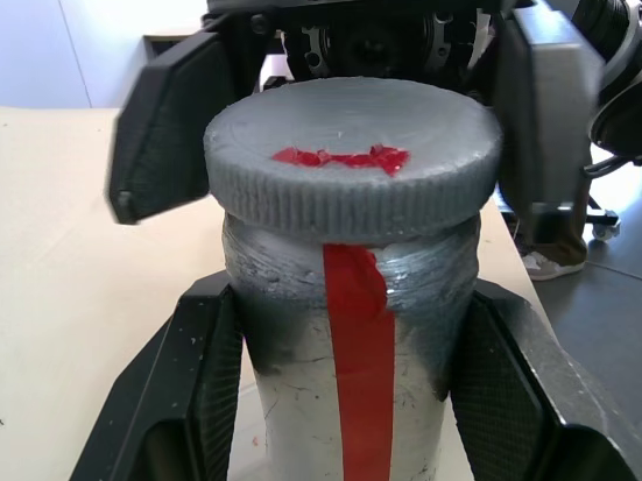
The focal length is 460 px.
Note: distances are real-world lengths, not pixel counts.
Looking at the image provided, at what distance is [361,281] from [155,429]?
3.3 cm

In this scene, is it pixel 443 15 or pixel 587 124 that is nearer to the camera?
pixel 587 124

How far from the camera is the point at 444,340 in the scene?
75 mm

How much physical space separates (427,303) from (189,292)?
40 mm

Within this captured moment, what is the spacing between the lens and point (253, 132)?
0.07 meters

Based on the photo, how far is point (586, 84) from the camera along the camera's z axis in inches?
2.74

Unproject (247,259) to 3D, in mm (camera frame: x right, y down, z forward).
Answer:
(-11, 3, 71)

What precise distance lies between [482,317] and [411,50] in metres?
0.07

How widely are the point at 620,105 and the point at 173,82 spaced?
0.27 m

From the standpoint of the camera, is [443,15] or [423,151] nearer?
[423,151]

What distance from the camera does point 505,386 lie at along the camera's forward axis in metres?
0.07

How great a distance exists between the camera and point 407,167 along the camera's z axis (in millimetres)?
61

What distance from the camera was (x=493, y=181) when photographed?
6.8cm

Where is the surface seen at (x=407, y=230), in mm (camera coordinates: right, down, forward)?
(11, -1, 61)

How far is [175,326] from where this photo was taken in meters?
0.07

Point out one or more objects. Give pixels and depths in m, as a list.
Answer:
- jar (350, 404): 0.076 m
- grey ribbed lid (354, 170): 0.060 m

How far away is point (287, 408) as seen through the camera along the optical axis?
8.3cm
